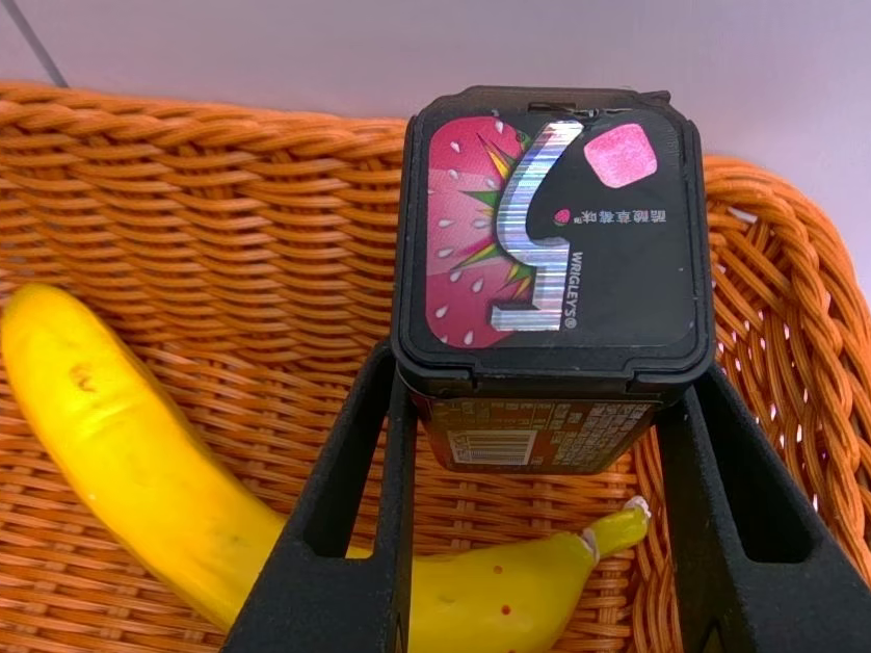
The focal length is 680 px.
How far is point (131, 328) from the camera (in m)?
0.238
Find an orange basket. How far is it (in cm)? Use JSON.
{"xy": [201, 211], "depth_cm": 20.0}
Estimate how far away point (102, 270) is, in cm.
22.1
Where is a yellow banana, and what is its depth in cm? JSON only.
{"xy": [496, 594], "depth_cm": 17.5}
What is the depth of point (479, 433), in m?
0.106
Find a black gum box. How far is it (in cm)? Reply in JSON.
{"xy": [552, 297], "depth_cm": 8.5}
